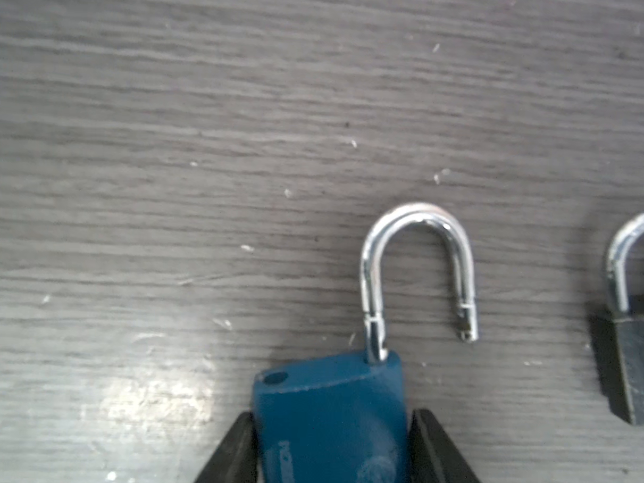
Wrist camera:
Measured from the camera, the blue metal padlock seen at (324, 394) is 3.4 inches away.
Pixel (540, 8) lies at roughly 3.5 inches from the camera.
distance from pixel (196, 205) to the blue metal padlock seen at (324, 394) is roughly 2.1 inches
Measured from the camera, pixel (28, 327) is 3.8 inches away.
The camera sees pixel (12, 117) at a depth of 3.5 inches.
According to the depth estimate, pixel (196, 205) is 3.7 inches from the camera.
